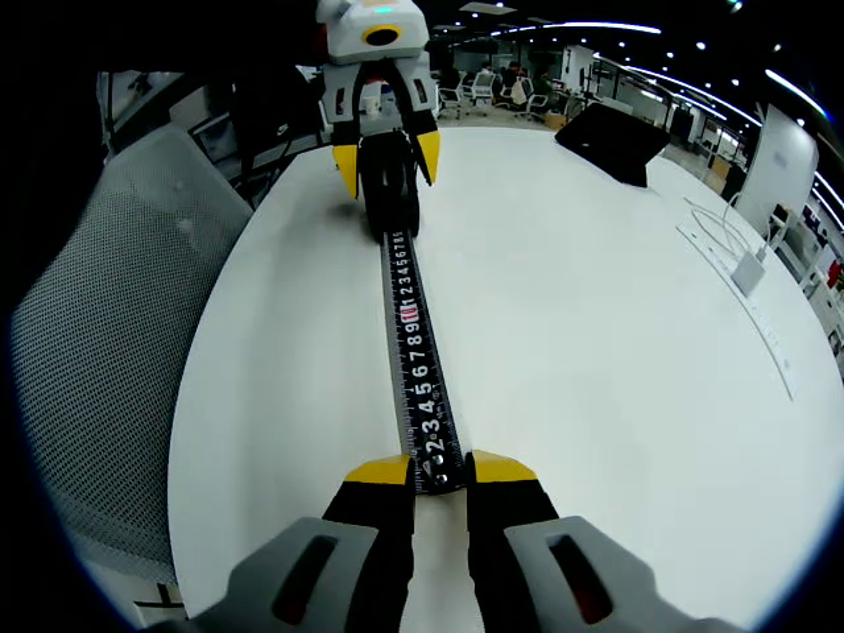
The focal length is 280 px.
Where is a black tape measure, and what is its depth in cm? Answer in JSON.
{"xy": [423, 409], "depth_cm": 13.3}
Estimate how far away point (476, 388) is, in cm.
14.8
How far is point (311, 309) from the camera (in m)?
0.19
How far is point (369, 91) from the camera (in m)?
0.89
